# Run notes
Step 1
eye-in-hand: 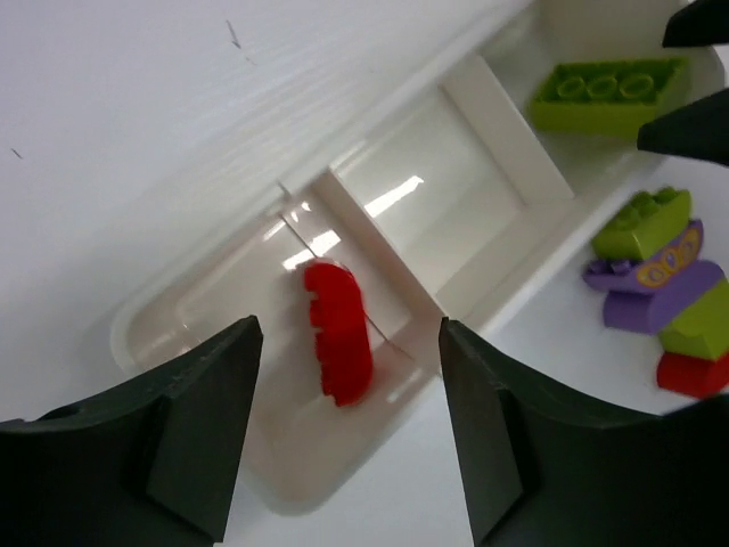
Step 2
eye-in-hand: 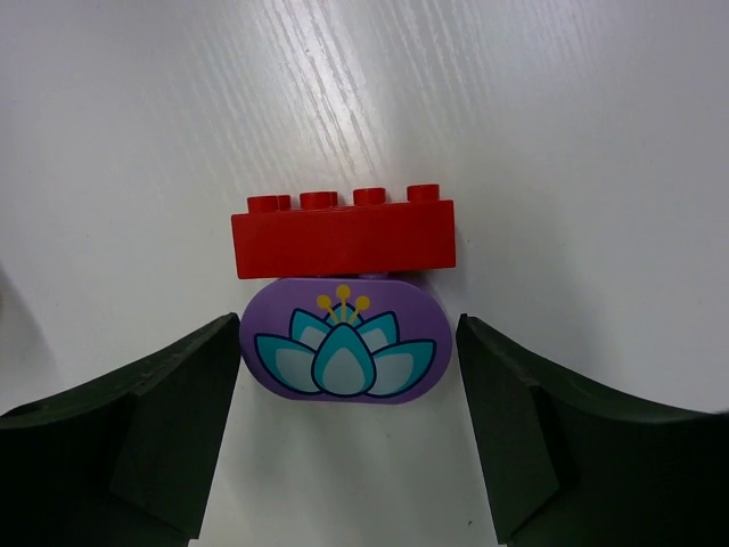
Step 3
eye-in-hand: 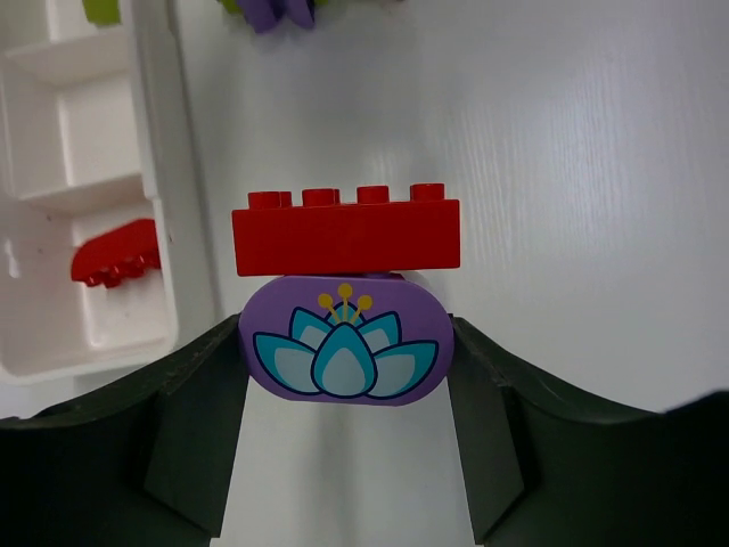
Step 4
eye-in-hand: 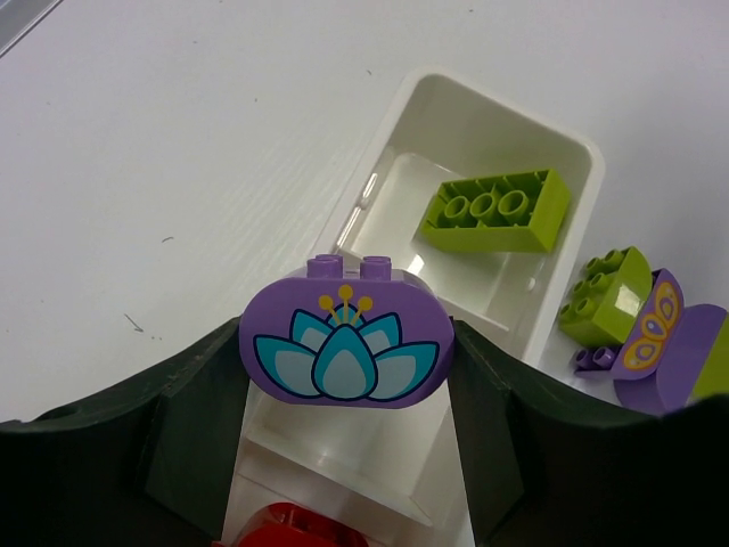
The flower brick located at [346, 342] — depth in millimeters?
126
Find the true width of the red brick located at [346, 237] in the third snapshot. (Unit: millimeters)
19
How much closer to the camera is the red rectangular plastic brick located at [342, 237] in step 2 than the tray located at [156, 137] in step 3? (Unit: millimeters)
104
